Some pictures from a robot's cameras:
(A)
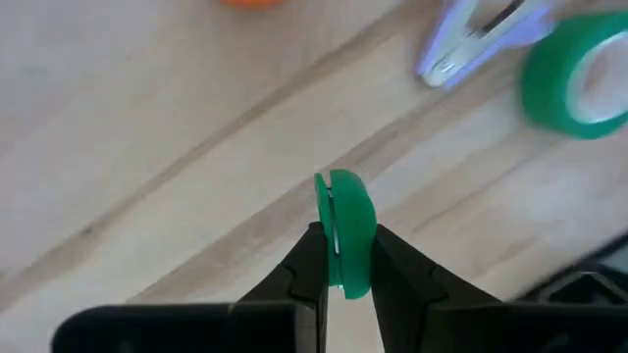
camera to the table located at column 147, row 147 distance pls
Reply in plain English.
15.2 centimetres or so.
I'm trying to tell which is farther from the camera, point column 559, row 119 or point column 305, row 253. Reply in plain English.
Point column 559, row 119 is more distant.
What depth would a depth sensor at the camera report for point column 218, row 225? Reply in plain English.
I'd estimate 17.6 centimetres.
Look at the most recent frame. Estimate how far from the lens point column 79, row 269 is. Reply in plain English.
The camera is 17.5 centimetres from point column 79, row 269.
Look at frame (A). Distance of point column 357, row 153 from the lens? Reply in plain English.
About 17.0 centimetres.
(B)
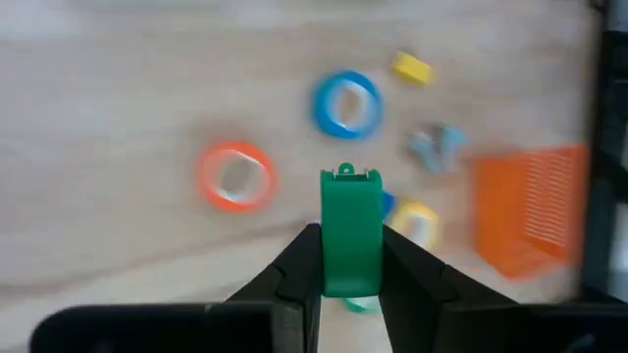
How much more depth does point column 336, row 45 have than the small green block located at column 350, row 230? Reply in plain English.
About 21.3 centimetres.
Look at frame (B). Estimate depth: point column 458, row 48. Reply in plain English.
Approximately 34.8 centimetres.
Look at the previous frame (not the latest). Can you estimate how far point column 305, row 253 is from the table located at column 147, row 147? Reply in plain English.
Roughly 11.1 centimetres in a straight line.
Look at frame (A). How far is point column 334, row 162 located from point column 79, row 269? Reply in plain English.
Looks like 15.3 centimetres.
